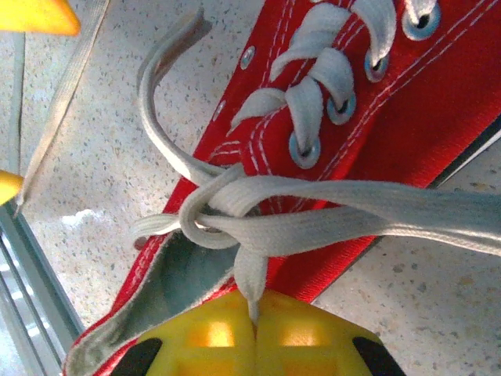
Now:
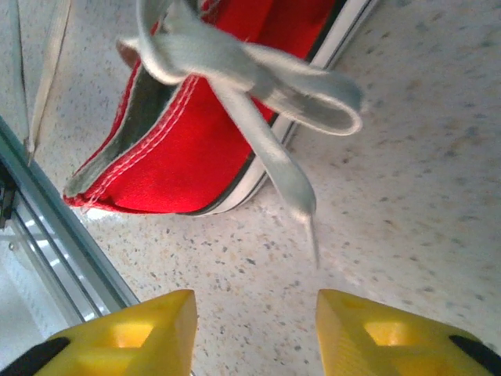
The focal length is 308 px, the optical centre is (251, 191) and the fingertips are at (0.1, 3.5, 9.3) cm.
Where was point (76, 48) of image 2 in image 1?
[83, 115]
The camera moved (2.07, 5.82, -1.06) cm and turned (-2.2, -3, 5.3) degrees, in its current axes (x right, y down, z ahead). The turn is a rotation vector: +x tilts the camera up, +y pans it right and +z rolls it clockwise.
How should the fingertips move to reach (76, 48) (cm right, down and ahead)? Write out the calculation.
Match in image 1: (83, 115)
Lens distortion: small
Without the rotation = (83, 115) rotated by (2.2, 3, -5.3) degrees = (95, 119)
Disparity in y = 119 - 48 = 71 px
Pixels from centre = 119 - 191 = -72 px
Depth = (focal length × move down - pixels from centre × move ahead) / disparity = (308 × 5.82 - (-72) × (-1.06)) / 71 = (1792.56 - 76.32) / 71 = 1716.24 / 71 = 24.2 cm
Right of the camera ≈ -14.0 cm
Down from the camera ≈ -11.4 cm
From the fingertips = (right, down, depth) - fingertips = (-14.0, -11.4, 24.2) - (0.1, 3.5, 9.3) = (-14.1, -14.9, 14.9) cm
Between the fingers? no
